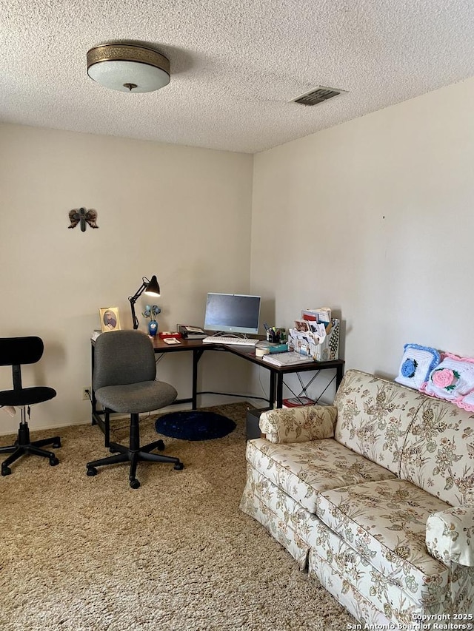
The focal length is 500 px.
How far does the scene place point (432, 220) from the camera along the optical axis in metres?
2.89

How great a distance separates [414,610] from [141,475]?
202cm

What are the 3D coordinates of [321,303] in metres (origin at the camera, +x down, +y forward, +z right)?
(-0.09, 3.87, 0.66)

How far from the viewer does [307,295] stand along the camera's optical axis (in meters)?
4.05

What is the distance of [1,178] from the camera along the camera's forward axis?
3799 mm

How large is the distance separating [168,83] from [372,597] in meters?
2.53

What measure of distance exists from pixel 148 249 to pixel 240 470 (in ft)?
6.73

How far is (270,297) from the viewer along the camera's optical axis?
4.58 meters

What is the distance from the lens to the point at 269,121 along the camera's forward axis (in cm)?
355

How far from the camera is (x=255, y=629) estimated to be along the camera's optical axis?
2.05 m

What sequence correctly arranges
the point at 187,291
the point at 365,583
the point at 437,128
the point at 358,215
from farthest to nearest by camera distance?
the point at 187,291
the point at 358,215
the point at 437,128
the point at 365,583

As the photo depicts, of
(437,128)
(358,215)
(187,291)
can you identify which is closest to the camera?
(437,128)

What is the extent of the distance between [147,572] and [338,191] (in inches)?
108

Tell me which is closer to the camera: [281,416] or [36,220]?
[281,416]

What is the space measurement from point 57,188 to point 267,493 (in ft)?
9.36

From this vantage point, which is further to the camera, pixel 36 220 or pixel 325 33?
pixel 36 220

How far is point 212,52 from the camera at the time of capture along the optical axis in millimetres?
2328

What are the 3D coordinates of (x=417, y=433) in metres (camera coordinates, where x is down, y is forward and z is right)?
(0.60, 2.52, 0.91)

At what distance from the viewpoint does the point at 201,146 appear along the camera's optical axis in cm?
445

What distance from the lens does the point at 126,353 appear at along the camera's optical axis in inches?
142

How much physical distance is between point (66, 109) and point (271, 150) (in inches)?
72.1

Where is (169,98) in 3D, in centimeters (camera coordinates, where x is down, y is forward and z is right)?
(-133, 307, -41)
